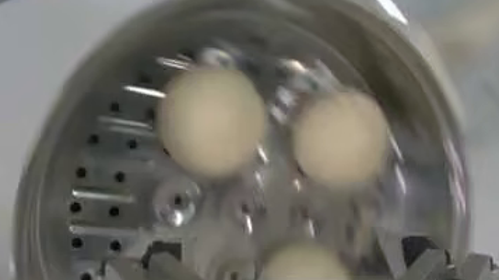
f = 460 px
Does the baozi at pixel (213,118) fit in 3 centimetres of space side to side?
no
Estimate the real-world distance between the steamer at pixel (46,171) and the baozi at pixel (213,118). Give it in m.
0.106 metres
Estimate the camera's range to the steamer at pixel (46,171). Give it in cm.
28.0 centimetres
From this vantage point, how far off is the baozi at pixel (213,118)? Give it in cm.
29.2 centimetres
